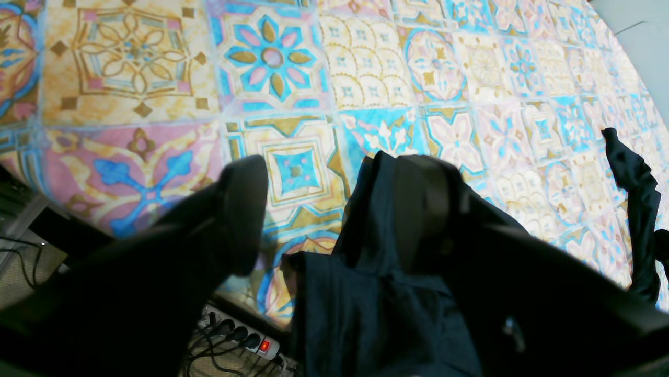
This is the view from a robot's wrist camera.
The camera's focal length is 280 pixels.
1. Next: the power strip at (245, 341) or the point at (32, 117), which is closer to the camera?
The point at (32, 117) is closest.
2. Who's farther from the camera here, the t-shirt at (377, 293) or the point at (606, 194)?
The point at (606, 194), I'd say.
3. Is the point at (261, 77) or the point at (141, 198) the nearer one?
The point at (141, 198) sits closer.
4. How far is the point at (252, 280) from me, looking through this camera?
Somewhere near 17.4 centimetres.
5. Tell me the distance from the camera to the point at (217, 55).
I'd say 19.5 centimetres.
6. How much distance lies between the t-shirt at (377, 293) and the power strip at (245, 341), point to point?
~71.9 centimetres
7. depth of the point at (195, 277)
Close to 7.0 centimetres.
